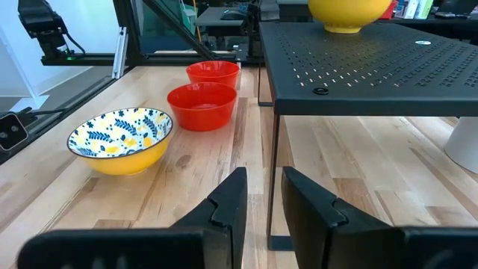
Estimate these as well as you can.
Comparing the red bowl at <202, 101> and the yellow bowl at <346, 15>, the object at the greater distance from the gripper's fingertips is the red bowl.
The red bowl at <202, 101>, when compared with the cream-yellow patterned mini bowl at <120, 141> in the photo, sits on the right.
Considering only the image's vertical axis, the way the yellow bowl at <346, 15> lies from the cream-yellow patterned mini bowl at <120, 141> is up.
